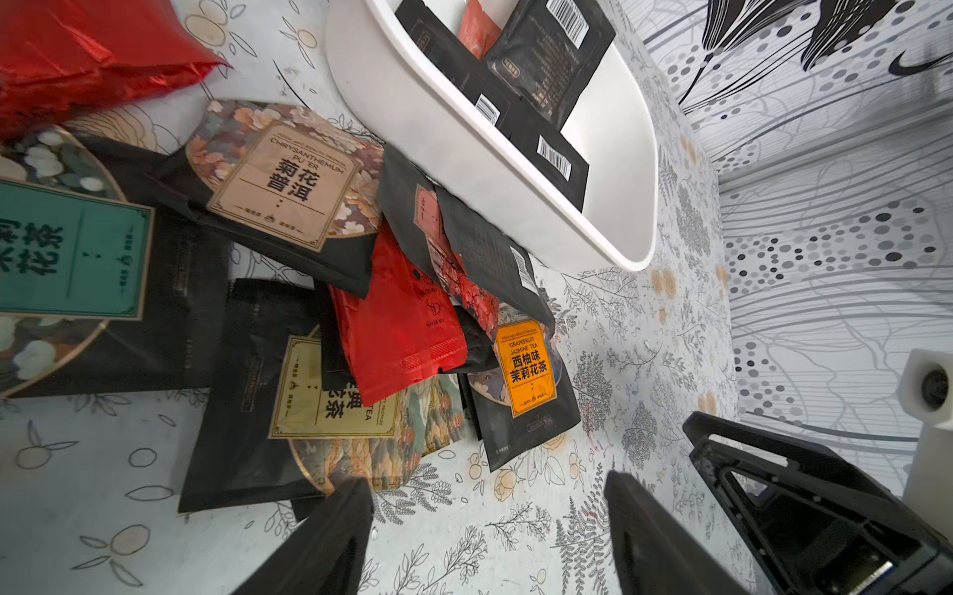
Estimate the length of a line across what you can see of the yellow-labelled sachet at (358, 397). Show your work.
Actual span ≈ 5.1 cm
Edge pixels: (279, 383), (402, 406)
Apparent span = √((402 - 279)² + (406 - 383)²) = 125 px
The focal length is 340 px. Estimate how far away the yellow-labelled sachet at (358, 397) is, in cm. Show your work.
Distance = focal length · actual span / apparent span = 340 · 5.1 / 125 = 13.9 cm
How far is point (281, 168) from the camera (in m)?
0.132
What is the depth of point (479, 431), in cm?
18.6
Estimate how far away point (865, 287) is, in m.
0.546
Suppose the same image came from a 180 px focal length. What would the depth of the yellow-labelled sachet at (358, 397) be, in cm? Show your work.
Distance = focal length · actual span / apparent span = 180 · 5.1 / 125 = 7.3 cm
